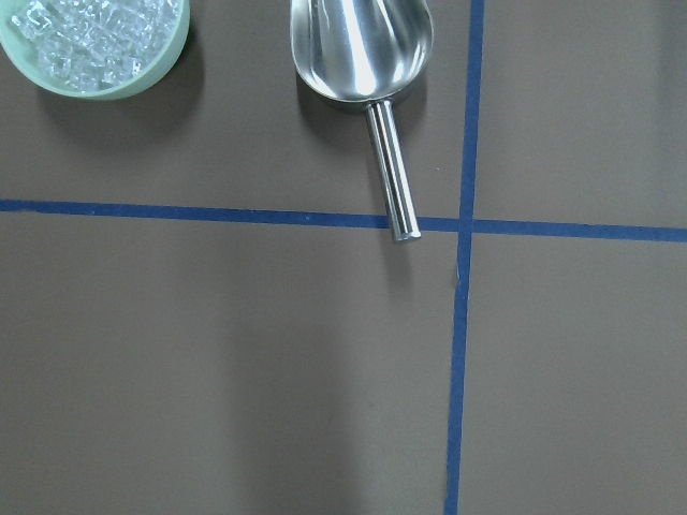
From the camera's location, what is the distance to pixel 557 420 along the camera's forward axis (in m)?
0.363

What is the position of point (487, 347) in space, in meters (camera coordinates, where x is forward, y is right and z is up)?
(0.366, 0.106, -0.067)

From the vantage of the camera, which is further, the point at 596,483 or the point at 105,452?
the point at 105,452

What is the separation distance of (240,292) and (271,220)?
0.196ft

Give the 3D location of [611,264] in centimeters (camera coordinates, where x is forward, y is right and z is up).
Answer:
(36.1, 19.4, -0.6)

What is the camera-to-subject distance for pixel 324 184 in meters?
0.376

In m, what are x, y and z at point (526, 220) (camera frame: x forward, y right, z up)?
(0.365, 0.133, 0.026)

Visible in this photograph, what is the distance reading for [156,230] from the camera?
384 millimetres

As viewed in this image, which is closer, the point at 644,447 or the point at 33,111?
the point at 644,447

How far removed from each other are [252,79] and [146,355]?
22.8 centimetres

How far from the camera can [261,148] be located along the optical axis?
0.379 meters

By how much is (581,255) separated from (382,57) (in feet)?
0.663

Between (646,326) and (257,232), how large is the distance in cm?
29.5

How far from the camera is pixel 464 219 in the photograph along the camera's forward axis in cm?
36.8

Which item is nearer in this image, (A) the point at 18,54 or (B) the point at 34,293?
(A) the point at 18,54

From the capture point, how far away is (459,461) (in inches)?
14.46

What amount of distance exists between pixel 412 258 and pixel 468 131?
0.103 m

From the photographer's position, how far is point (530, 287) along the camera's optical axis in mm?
364

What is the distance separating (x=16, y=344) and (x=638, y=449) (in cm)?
47.8

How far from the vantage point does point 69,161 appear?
15.34 inches

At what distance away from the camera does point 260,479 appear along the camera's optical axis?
0.377m
